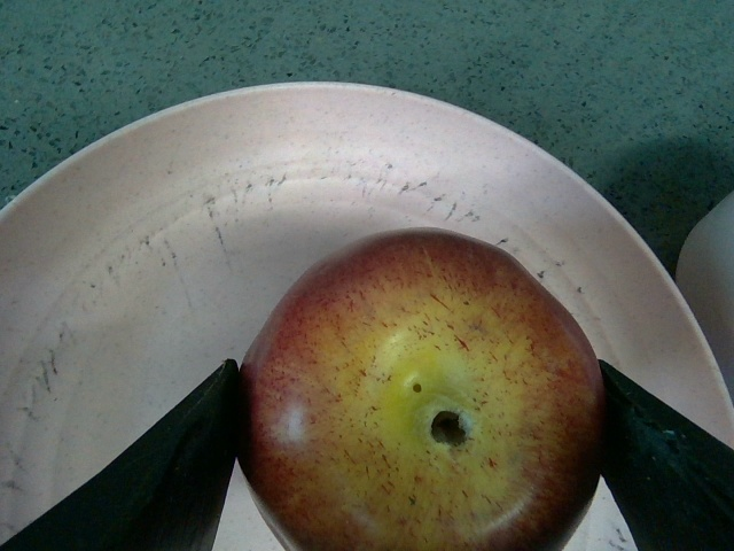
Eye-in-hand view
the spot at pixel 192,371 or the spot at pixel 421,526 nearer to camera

spot at pixel 421,526

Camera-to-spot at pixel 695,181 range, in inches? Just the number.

7.8

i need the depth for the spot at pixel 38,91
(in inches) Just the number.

6.5

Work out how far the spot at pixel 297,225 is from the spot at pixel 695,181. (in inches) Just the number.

6.8

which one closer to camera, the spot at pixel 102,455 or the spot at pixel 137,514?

spot at pixel 137,514

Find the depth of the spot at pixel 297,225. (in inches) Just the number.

6.2

